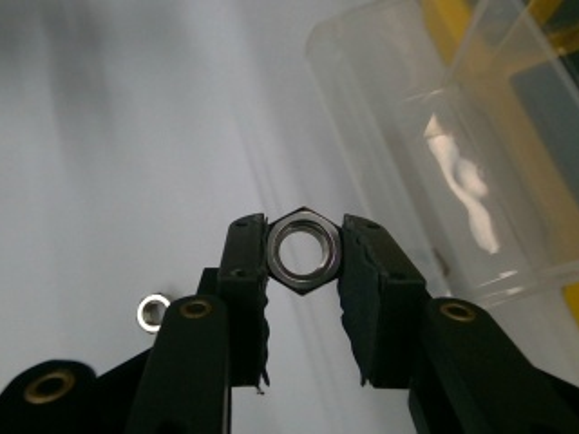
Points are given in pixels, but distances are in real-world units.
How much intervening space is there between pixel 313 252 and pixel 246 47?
152 millimetres

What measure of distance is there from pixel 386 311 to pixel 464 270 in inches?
6.62

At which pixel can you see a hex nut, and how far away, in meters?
(303, 250), 0.233 meters

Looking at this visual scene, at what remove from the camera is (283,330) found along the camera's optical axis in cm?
22.1

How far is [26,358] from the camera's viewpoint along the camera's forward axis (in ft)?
0.734

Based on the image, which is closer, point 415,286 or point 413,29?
point 415,286

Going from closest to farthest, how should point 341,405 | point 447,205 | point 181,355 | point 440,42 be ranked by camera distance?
point 181,355
point 341,405
point 447,205
point 440,42

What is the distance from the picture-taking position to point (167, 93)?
0.877 ft

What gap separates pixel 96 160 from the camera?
0.257m

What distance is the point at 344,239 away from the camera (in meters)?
0.111

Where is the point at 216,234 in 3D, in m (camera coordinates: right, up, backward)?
(-0.045, -0.011, -0.239)

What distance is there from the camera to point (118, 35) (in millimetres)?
283

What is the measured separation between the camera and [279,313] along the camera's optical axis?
0.224 metres

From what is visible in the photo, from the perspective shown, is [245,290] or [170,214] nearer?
[245,290]

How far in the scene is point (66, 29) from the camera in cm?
28.8

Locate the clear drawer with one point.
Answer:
(460,143)

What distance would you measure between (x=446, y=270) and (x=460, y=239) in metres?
0.020

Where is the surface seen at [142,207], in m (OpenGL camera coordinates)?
(-0.094, 0.006, -0.246)

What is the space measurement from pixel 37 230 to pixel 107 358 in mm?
97
